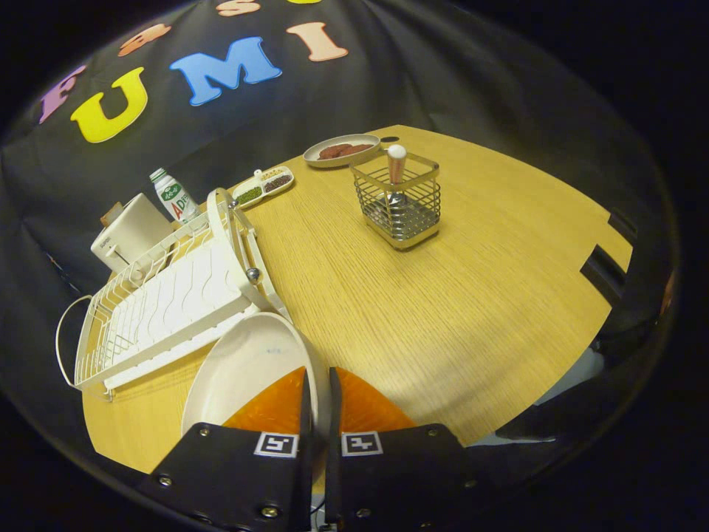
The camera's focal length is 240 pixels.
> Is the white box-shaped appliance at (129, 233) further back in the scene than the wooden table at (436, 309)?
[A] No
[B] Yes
[B]
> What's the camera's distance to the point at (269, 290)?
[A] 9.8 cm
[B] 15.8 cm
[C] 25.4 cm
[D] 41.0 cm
[C]
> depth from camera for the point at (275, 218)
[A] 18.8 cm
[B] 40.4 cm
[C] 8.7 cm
[B]
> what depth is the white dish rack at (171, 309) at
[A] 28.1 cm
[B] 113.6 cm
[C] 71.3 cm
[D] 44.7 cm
[A]
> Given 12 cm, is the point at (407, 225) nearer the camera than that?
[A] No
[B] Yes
[A]
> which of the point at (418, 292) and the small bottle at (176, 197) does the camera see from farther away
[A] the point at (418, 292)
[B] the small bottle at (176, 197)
[B]
